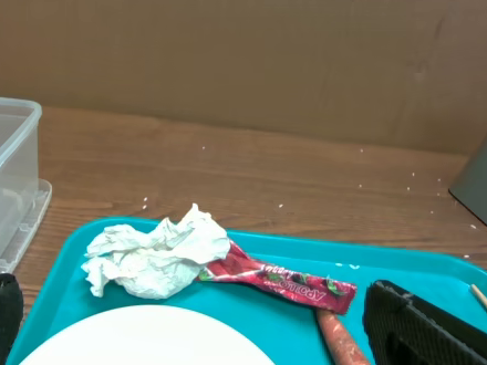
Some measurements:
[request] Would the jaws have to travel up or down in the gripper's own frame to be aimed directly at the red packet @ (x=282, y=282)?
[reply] It's down in the gripper's frame.
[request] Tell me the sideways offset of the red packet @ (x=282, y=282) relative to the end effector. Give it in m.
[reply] Close to 0.071 meters right.
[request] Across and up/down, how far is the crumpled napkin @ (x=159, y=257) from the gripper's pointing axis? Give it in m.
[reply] Move 0.027 meters left and 0.111 meters down.
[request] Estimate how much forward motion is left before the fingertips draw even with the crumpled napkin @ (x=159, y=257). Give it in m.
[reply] Around 0.146 meters to go.
